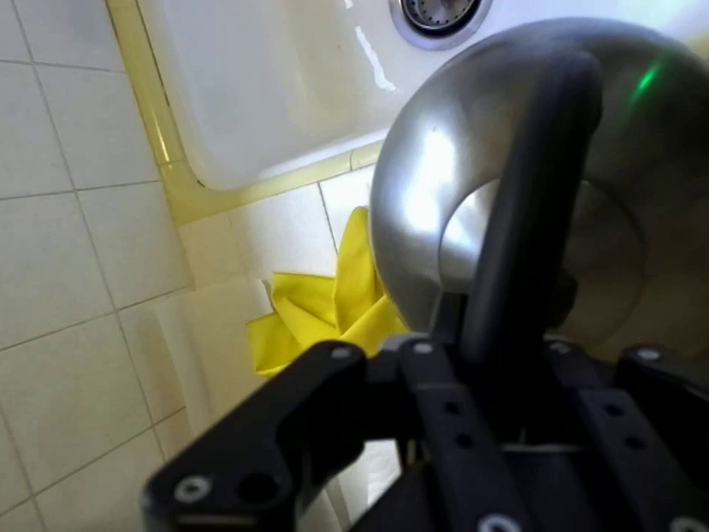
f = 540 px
Q1. Now find how far the kettle at x=697, y=185 is from point x=276, y=89. No need to be exact. Reply in plain English.
A1. Best guess: 515 millimeters.

Q2. the kettle at x=697, y=185 further than 75 millimeters from cam
(yes/no)
A2. Yes

Q3. What is the Euclidean distance between point x=474, y=312 and point x=484, y=281? No need to be exact. Reply in plain English.
A3. That's roughly 8 millimeters.

Q4. What's the range from the camera to point x=474, y=312? No need to be exact. Reply in plain English.
A4. Depth: 123 millimeters.

Q5. what is distance of point x=184, y=440 to the camera
No need to be exact. Reply in plain English.
A5. 518 millimeters.

Q6. distance from camera to point x=276, y=89? No need to be exact. Reply in plain English.
A6. Approximately 616 millimeters.

